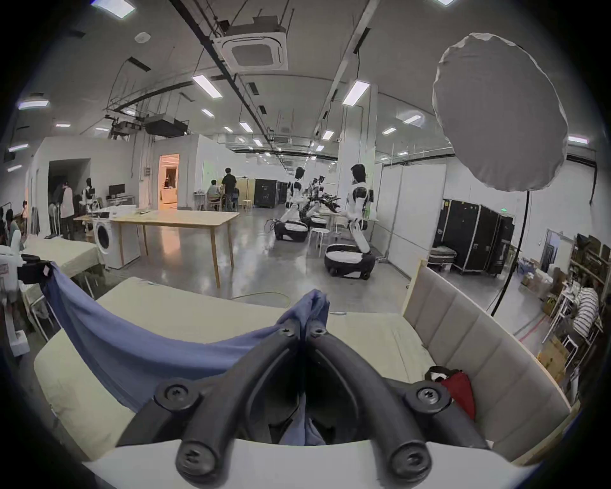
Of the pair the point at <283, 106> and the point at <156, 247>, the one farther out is the point at <283, 106>.
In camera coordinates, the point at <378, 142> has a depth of 665 cm.
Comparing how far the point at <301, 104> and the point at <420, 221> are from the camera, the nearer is the point at <420, 221>.
